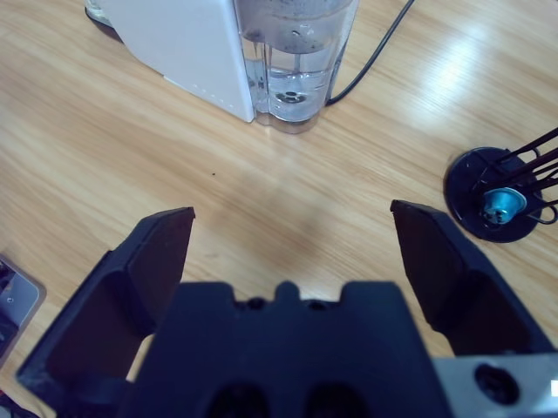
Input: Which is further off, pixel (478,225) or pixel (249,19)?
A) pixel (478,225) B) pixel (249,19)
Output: A
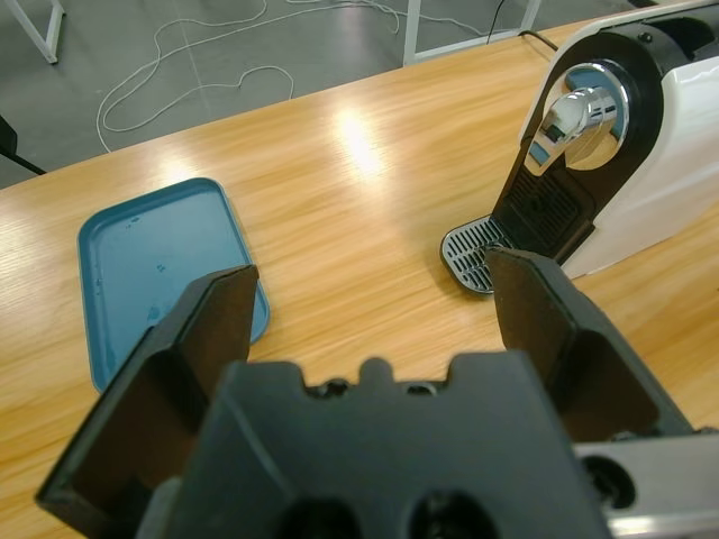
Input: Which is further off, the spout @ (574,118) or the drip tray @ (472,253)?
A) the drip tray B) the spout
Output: A
